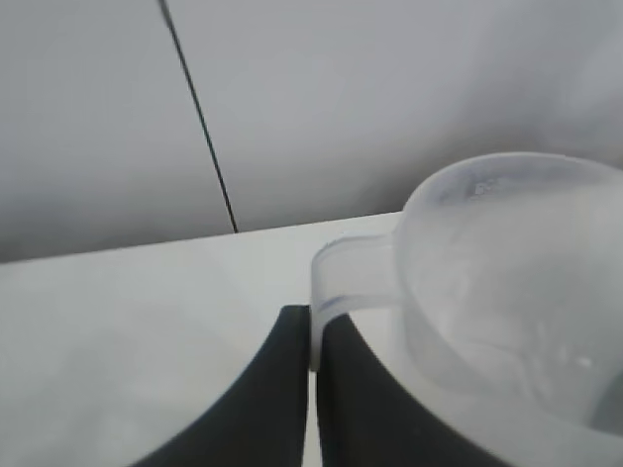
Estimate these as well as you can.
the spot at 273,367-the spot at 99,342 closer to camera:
spot at 273,367
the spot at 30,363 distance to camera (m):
0.362
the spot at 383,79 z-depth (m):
0.397
